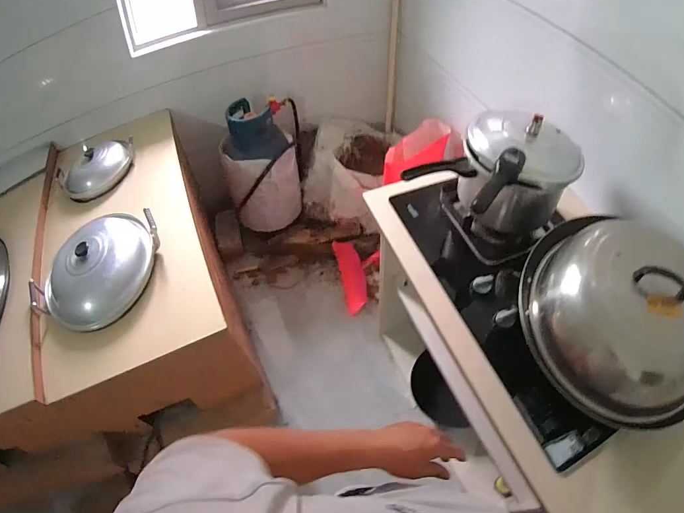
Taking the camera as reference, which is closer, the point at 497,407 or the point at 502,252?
the point at 497,407

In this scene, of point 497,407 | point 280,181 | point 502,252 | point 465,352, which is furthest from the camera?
point 280,181

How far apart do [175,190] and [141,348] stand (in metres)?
0.554

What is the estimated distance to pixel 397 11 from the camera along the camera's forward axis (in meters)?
1.602

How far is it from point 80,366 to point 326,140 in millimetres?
1347

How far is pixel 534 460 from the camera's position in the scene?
60.4 centimetres

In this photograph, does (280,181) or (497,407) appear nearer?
(497,407)

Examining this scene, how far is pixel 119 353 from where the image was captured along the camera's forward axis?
971 mm

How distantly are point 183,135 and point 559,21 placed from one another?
1.600 m

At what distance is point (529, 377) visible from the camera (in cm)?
70.5

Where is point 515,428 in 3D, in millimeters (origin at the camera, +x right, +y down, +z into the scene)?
(308, 323, 651)

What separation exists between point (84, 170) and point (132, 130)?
0.361 meters

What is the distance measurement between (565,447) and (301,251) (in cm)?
147.9

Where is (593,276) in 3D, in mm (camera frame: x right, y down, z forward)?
(393, 36, 552)

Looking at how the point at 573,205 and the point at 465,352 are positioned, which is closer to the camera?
the point at 465,352

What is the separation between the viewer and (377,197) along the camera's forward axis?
3.302 ft

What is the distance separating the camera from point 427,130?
147.1cm

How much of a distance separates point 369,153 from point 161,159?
0.898m

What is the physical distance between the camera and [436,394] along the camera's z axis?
132.4 centimetres

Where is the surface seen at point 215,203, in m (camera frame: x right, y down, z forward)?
(-0.619, -0.246, 1.896)

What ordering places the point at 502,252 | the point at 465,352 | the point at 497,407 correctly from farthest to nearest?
the point at 502,252, the point at 465,352, the point at 497,407

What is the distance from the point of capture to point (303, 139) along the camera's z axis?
200.1 centimetres

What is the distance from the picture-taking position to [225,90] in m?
1.717
